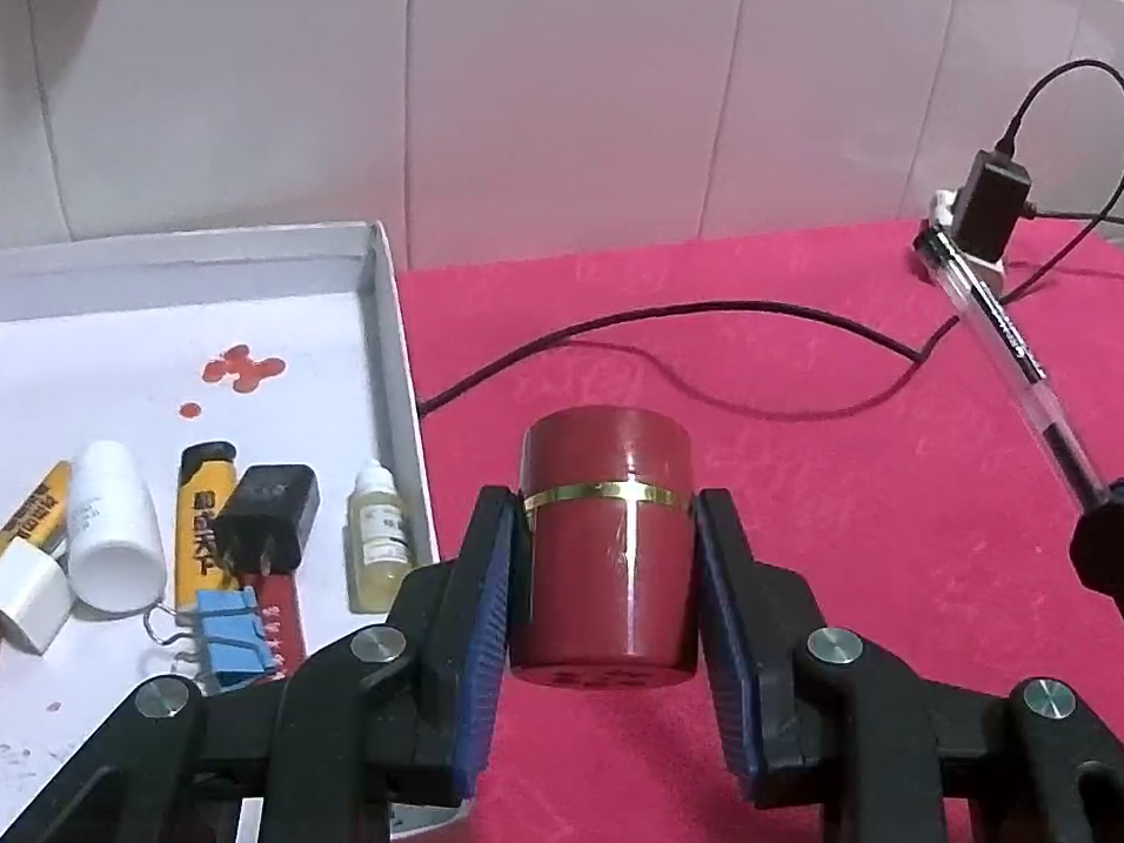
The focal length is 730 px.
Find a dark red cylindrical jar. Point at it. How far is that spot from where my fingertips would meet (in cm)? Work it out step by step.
Where the fingertips would meet: at (597, 529), depth ≈ 13.1 cm
Dark red cylindrical jar: at (606, 480), depth ≈ 10.6 cm
Ahead = object depth - fingertip depth = 10.6 - 13.1 = -2.5 cm
Right of the fingertips ≈ 0.1 cm
Down from the fingertips ≈ -1.4 cm
Total distance = √(ahead² + right² + down²) = √((-2.5)² + 0.1² + (-1.4)²) = 2.9 cm
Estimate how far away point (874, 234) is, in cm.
53.2
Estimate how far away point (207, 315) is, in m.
0.35
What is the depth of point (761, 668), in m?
0.08
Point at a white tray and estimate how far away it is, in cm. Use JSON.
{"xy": [64, 347], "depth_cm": 30.8}
